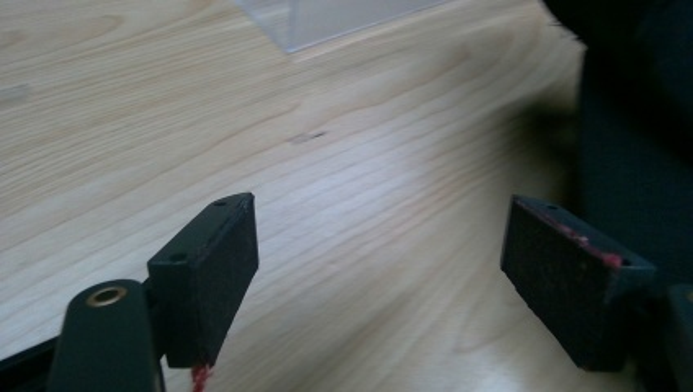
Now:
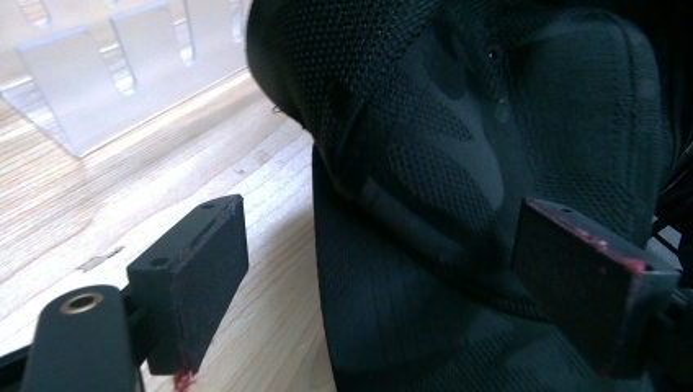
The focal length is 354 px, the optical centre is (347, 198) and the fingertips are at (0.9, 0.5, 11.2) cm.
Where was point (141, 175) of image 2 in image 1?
[340, 77]
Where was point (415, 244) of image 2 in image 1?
out of view
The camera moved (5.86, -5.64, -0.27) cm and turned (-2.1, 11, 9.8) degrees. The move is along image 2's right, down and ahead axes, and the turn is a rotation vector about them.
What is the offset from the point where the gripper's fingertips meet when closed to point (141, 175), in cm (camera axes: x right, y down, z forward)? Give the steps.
Match in image 1: (340, 77)
Lens distortion: small
With the camera's turn undone = (340, 77) rotated by (2.1, -11, -9.8) degrees = (248, 68)
Parallax in x = 248 - 141 = 107 px
Pixels from centre = 248 - 347 = -99 px
Depth = (focal length × move right - pixels from centre × move ahead) / parallax = (354 × 5.86 - (-99) × (-0.27)) / 107 = (2074.44 - 26.73) / 107 = 2047.71 / 107 = 19.1 cm
Right of the camera ≈ -11.3 cm
Down from the camera ≈ -1.2 cm
Offset = (right, down, depth) - fingertips = (-11.3, -1.2, 19.1) - (0.9, 0.5, 11.2) = (-12.2, -1.7, 7.9) cm
Between the fingers? no
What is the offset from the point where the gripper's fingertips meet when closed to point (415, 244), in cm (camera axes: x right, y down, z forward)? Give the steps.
Match in image 1: out of view, so can't triangulate
Depth ≈ 12.5 cm
Right of the camera = (x - centre x) × depth / focal length = (415 - 347) × 12.5 / 354 = 2.4 cm
Down from the camera = (y - centre y) × depth / focal length = (244 - 198) × 12.5 / 354 = 1.6 cm
Offset = (right, down, depth) - fingertips = (2.4, 1.6, 12.5) - (0.9, 0.5, 11.2) = (1.5, 1.1, 1.3) cm
Between the fingers? maybe
